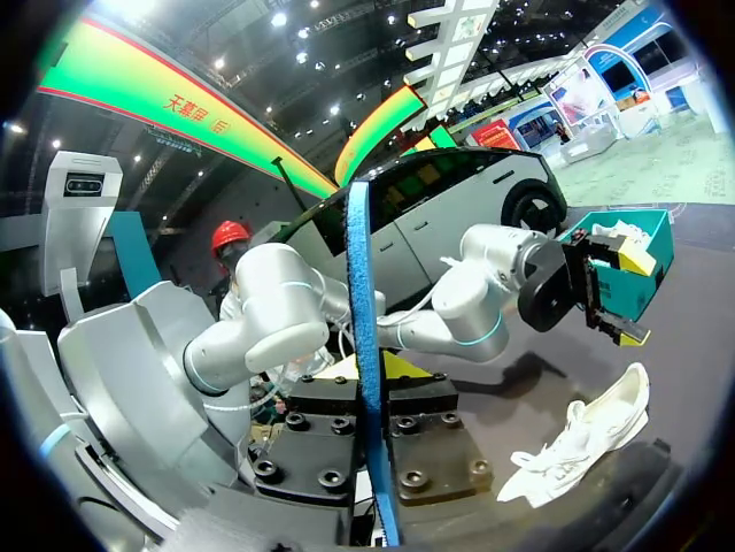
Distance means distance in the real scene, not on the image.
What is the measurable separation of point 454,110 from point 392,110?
216.1 cm

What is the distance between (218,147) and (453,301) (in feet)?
21.771

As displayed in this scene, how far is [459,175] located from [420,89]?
5673 mm

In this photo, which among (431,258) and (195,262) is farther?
(195,262)

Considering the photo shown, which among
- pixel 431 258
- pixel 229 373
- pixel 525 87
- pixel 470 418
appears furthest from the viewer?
pixel 525 87

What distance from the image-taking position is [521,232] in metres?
0.313

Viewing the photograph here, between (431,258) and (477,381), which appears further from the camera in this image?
(431,258)

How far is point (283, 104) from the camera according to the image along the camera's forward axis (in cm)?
507.0

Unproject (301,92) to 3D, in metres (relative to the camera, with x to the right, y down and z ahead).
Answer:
(-1.873, -4.513, 5.024)

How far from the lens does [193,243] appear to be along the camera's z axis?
6270 mm

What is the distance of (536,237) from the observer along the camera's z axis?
29.0 centimetres

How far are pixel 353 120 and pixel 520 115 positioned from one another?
526.8 cm

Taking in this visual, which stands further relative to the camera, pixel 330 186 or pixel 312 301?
pixel 330 186

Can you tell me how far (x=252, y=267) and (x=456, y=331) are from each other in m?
0.348

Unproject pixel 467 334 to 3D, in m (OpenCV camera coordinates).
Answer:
(0.158, 0.115, 0.372)

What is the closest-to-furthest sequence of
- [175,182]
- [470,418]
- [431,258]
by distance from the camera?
[470,418] < [431,258] < [175,182]

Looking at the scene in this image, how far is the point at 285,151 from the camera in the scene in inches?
240.22

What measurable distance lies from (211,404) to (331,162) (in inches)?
286.50

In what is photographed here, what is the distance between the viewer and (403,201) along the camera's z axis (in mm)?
2611

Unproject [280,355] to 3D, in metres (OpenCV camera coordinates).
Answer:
(-0.139, 0.137, 0.331)

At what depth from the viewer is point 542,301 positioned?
21.6 centimetres

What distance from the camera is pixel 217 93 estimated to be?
3.496 meters

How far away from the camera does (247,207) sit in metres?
6.459
